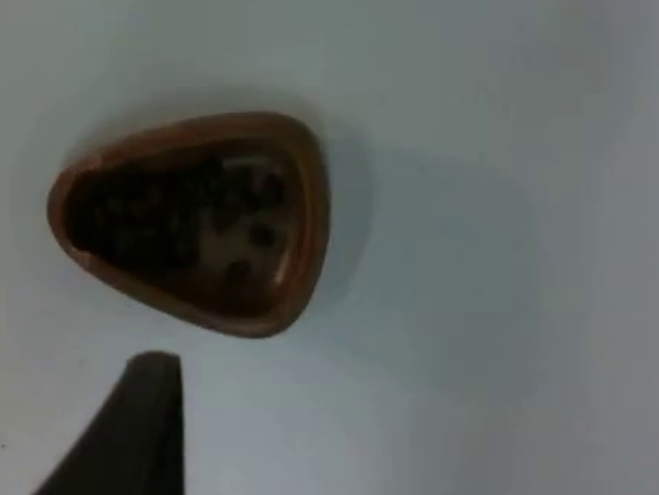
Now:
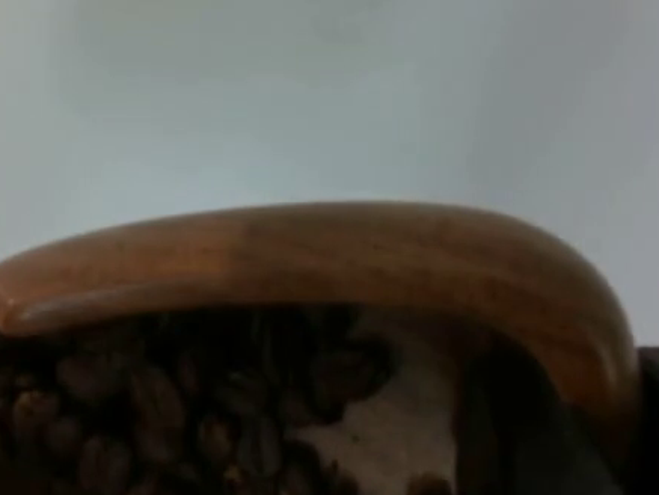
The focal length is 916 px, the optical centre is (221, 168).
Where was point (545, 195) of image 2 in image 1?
[538, 272]
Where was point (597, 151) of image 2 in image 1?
[583, 232]
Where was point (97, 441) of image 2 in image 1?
moved
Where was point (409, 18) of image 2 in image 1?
[408, 117]
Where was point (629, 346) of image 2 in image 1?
on the gripper
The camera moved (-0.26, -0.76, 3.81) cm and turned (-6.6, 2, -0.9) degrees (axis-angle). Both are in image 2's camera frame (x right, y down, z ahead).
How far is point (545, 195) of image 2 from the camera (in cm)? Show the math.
In image 1: (538, 272)
Lens distortion: small
With the camera's turn undone = (538, 272) rotated by (6.6, -2, 0.9) degrees = (500, 170)
Disparity in x = 500 - 545 = -45 px
Pixels from centre = 500 - 221 = 279 px
Depth = (focal length · move right - pixels from centre · move ahead) / disparity = (916 · (-0.26) - 279 · 3.81) / (-45) = (-238.16 - 1062.99) / (-45) = -1301.15 / (-45) = 28.9 cm
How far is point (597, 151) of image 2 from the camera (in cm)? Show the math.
In image 1: (583, 232)
Lens distortion: small
With the camera's turn undone = (583, 232) rotated by (6.6, -2, 0.9) degrees = (546, 132)
Disparity in x = 546 - 597 = -51 px
Pixels from centre = 546 - 221 = 325 px
Depth = (focal length · move right - pixels from centre · move ahead) / disparity = (916 · (-0.26) - 325 · 3.81) / (-51) = (-238.16 - 1238.25) / (-51) = -1476.41 / (-51) = 28.9 cm
